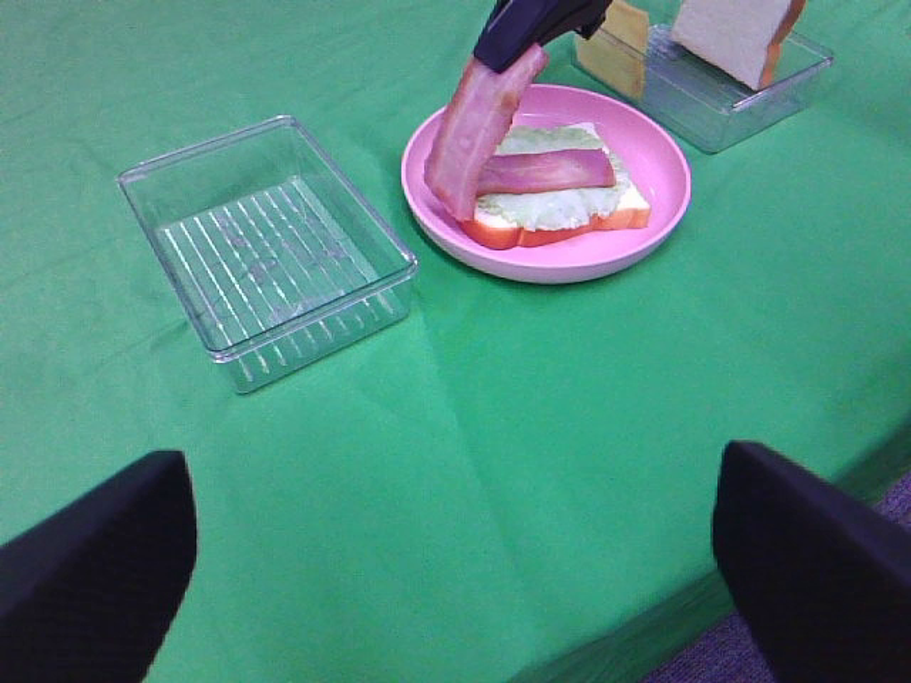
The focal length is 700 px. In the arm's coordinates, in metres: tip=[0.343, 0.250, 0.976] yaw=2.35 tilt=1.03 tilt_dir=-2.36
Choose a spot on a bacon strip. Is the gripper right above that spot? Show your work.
Bacon strip: at (478, 114)
Spot straight below the gripper: below the image
Gap right in the image ≈ 0.020 m
Gap up in the image ≈ 0.316 m
Image right, in the arm's axes = (cos(yaw), sin(yaw)) = (cos(2.35), sin(2.35)) = (-0.703, 0.711)
Image up, in the arm's axes = (-sin(yaw), cos(yaw)) = (-0.711, -0.703)
Move = gap right × image right + gap up × image up = 0.020 × (-0.703, 0.711) + 0.316 × (-0.711, -0.703) = (-0.239, -0.208) m
Target = tip + move = (0.343, 0.250) + (-0.239, -0.208) = (0.104, 0.042) m
Distance to move = √((-0.239)² + (-0.208)²) = 0.317 m
Lined up (within 0.02 m)? 0.317 ≥ 0.02, so no
